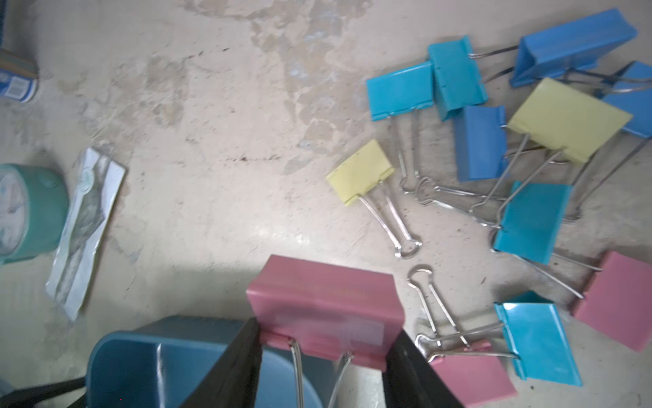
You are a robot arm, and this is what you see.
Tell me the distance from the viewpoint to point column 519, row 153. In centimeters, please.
16.7cm
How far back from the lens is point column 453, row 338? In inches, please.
7.5in
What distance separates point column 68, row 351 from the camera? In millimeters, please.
328mm
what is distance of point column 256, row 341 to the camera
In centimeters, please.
8.6cm
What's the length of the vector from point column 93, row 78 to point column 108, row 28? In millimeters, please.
67mm
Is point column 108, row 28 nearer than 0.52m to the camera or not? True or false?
True
